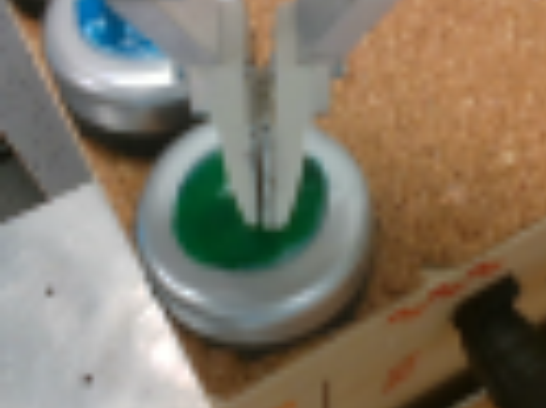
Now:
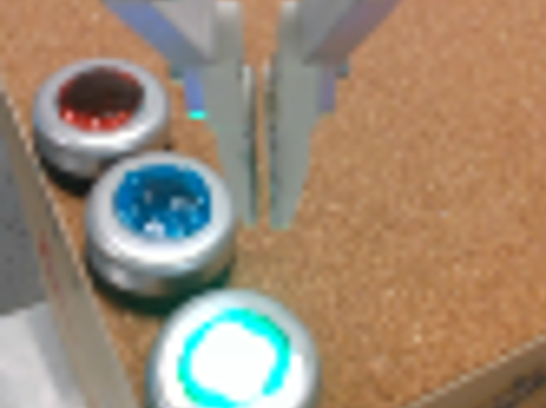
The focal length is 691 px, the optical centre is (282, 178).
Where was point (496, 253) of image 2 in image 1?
out of view
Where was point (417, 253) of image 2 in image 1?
[504, 48]
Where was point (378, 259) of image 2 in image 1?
[451, 63]
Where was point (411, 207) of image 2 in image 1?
out of view
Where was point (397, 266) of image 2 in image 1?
[477, 68]
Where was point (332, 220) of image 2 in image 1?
[384, 19]
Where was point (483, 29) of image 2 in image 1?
out of view
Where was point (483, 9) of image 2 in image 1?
out of view
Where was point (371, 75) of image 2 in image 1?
out of view
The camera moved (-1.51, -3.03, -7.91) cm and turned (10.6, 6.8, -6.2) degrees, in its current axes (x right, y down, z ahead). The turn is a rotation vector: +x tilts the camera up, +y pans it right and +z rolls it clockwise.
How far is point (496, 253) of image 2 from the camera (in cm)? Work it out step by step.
Match in image 1: out of view, so can't triangulate
Depth by eye ≈ 35.9 cm
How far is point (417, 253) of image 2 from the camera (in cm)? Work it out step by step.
Match in image 1: (504, 48)
Lens distortion: small
With the camera's turn undone = (504, 48) rotated by (-10.6, -6.8, 6.2) degrees = (419, 198)
Parallax in y = 198 - 253 = -55 px
Pixels from centre = 198 - 178 = 20 px
Depth = (focal length · move down - pixels from centre · move ahead) / parallax = (691 · (-3.03) - 20 · (-7.91)) / (-55) = (-2093.73 - (-158.2)) / (-55) = -1935.53 / (-55) = 35.2 cm
